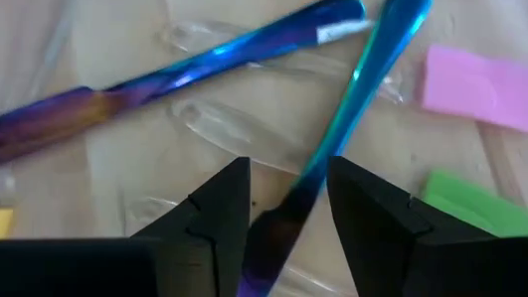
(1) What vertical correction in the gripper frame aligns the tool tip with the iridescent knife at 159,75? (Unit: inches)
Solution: 0.9in up.
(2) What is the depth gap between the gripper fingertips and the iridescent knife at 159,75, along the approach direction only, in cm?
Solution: 4.6cm.
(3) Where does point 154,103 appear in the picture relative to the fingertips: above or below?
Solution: Above.
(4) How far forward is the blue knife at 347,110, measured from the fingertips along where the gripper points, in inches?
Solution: 1.7in.
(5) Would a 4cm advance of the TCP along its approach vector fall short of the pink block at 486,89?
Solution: Yes.
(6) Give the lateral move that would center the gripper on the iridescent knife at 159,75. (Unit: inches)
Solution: 2.3in left.
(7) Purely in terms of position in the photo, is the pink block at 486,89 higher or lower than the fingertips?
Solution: Higher.
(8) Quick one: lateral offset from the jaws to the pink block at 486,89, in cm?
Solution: 9.3cm right.
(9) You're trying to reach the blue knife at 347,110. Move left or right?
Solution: Right.
